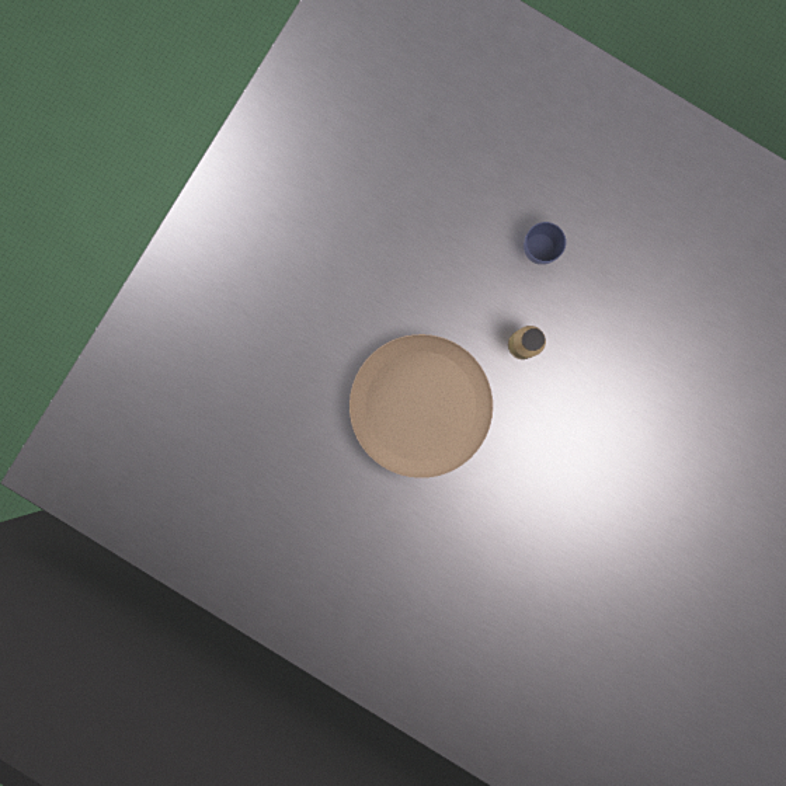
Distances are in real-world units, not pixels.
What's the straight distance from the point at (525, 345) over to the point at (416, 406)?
Around 186 millimetres
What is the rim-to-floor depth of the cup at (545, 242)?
Around 43 millimetres
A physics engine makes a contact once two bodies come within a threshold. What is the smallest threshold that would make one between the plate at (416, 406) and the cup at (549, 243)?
Around 159 millimetres
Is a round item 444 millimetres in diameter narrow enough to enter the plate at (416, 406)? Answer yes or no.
No
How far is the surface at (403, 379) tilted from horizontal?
Around 0 deg
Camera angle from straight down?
Around 1 deg
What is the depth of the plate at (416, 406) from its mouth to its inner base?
Around 21 millimetres
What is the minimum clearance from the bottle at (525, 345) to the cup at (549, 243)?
Around 93 millimetres
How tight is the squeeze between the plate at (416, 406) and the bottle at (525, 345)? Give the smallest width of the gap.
Around 50 millimetres
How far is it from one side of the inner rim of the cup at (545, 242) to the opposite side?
Around 54 millimetres
